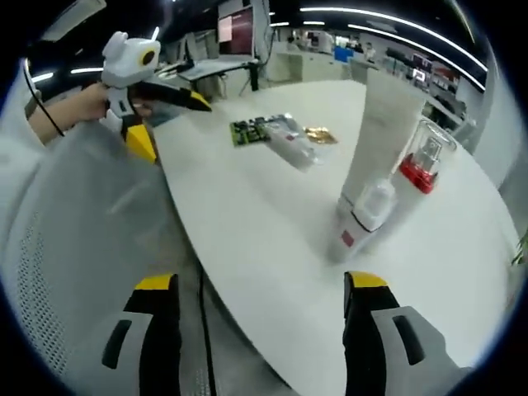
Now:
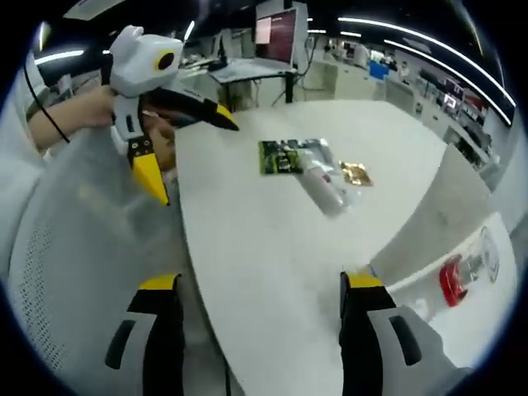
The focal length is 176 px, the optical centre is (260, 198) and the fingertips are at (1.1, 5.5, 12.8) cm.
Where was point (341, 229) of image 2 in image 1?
[313, 179]
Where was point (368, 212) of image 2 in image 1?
[335, 162]
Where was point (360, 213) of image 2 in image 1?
[328, 163]
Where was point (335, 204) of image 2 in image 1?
[302, 158]
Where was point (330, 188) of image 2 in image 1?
[295, 145]
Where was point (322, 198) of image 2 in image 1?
[289, 155]
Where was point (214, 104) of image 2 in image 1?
[188, 91]
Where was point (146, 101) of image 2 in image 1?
[133, 94]
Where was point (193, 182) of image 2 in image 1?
[176, 164]
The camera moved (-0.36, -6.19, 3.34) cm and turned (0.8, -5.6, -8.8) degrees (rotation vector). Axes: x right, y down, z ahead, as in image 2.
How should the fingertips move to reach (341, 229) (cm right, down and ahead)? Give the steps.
Same point in image 1: (313, 179)
Lens distortion: too large to triangulate
Depth ≈ 23.8 cm
Right of the camera ≈ 12.1 cm
Down from the camera ≈ 4.6 cm
Offset = (right, down, depth) − fingertips = (12.1, 4.6, 23.8) − (1.1, 5.5, 12.8) = (11.0, -0.9, 11.0) cm
Is that point where the fingertips would close? no
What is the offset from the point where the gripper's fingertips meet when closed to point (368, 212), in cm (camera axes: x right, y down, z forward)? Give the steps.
Same point in image 1: (335, 162)
Lens distortion: too large to triangulate
Depth ≈ 25.6 cm
Right of the camera ≈ 18.2 cm
Down from the camera ≈ 2.3 cm
Offset = (right, down, depth) − fingertips = (18.2, 2.3, 25.6) − (1.1, 5.5, 12.8) = (17.1, -3.2, 12.8) cm
Is that point where the fingertips would close? no
